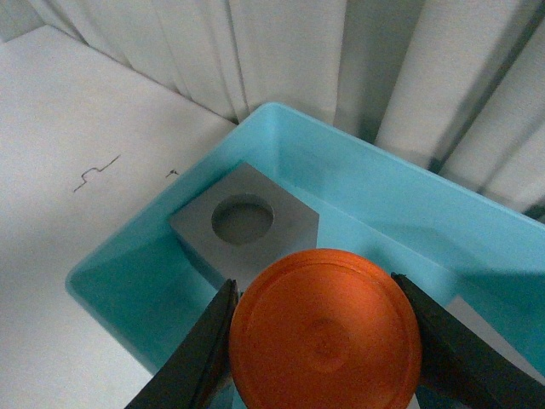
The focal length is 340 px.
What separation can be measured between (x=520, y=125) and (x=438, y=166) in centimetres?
8.4

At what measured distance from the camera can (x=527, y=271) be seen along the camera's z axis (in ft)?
0.90

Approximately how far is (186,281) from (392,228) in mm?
210

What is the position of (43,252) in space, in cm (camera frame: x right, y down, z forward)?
(-25.0, 4.8, 36.5)

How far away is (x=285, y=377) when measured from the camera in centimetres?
7.7

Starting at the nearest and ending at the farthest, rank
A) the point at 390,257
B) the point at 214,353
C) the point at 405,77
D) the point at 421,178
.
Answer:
the point at 214,353 → the point at 405,77 → the point at 421,178 → the point at 390,257

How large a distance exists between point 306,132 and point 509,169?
0.17m

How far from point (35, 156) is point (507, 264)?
55.5 cm

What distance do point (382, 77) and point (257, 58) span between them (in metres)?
0.12

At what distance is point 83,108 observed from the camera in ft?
1.66

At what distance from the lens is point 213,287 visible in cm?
32.5

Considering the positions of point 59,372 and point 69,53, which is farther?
point 69,53

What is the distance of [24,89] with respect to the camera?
0.54 meters

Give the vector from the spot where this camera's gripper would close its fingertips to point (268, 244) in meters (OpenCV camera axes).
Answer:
(-0.011, 0.005, 0.163)

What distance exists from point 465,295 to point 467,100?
181 millimetres

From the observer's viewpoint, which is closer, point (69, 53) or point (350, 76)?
point (350, 76)

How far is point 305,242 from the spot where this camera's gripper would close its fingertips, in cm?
18.7

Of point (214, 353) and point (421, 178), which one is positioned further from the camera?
point (421, 178)

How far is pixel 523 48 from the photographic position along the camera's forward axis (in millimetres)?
200

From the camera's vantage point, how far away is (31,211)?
1.304ft

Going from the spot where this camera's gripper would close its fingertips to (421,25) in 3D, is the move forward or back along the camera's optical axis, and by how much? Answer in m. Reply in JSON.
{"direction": "forward", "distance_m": 0.101}

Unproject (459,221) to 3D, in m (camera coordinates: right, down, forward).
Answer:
(0.156, 0.011, 0.283)

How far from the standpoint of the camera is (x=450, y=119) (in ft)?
0.83

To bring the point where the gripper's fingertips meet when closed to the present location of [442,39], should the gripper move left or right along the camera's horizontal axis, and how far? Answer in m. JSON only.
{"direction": "right", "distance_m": 0.095}

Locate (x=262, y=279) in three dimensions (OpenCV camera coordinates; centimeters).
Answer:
(-0.3, 1.8, 8.5)

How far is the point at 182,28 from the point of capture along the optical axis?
0.38 meters

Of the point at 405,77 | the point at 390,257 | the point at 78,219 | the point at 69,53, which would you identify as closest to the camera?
the point at 405,77
